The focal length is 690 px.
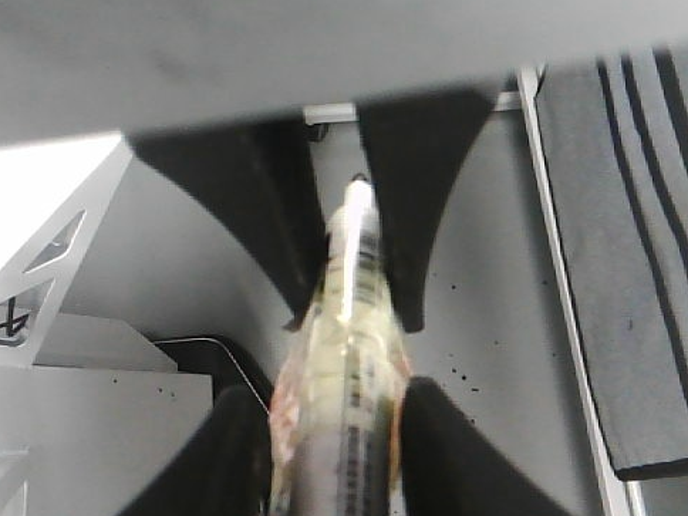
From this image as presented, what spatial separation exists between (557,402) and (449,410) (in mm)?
1031

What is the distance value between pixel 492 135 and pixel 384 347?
115.6 cm

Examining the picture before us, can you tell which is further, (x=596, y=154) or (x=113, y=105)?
(x=596, y=154)

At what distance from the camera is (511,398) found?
107.1 cm

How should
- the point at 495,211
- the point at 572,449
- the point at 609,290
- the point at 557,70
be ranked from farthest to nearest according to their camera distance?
1. the point at 495,211
2. the point at 572,449
3. the point at 557,70
4. the point at 609,290

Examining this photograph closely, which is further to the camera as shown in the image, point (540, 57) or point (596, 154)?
point (596, 154)

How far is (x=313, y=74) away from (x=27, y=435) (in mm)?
531

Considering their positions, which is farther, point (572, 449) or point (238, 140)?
point (572, 449)

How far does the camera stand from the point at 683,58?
456 mm

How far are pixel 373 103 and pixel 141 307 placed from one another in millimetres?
1108

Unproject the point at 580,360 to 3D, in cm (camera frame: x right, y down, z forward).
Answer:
(22.6, 9.7, 67.3)

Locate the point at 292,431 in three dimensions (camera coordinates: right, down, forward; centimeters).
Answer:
(-0.8, 2.7, 11.0)

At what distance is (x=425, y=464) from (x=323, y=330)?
0.03 m

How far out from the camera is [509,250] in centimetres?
115.2

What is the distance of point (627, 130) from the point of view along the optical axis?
1.733ft

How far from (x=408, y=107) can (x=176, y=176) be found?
0.04 meters

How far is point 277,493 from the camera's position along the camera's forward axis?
4.03 inches

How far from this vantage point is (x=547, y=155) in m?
0.72

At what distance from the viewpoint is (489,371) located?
1.09 metres

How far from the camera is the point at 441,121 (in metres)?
0.10

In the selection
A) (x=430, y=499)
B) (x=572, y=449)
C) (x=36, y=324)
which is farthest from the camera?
(x=572, y=449)

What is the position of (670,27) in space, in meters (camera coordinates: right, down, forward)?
(0.022, -0.016, 0.048)

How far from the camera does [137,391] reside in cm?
69.7
